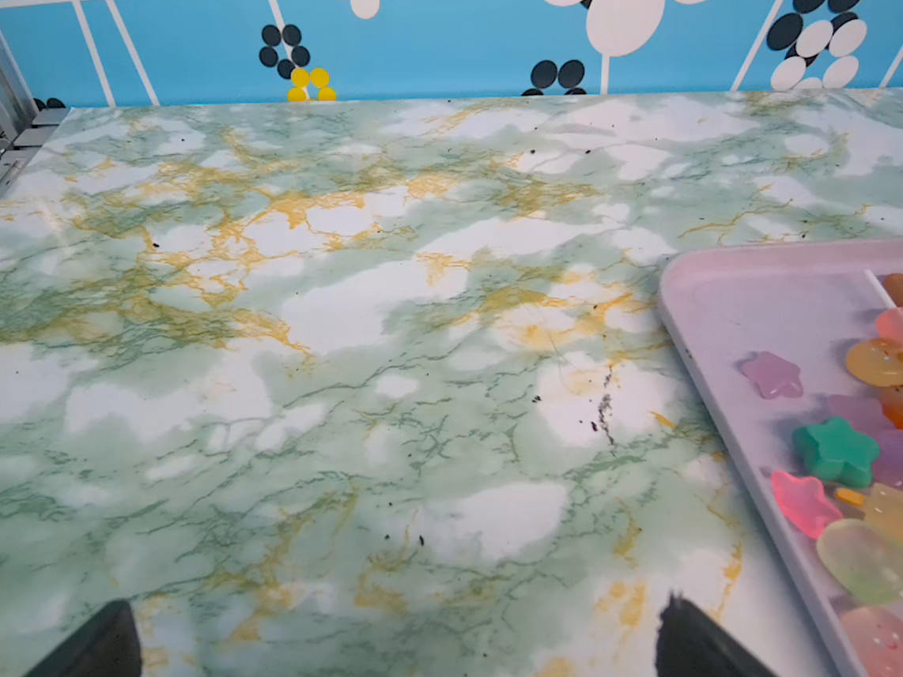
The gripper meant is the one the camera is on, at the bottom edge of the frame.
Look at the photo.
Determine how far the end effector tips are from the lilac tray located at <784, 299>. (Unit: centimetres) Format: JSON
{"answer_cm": 25.0}
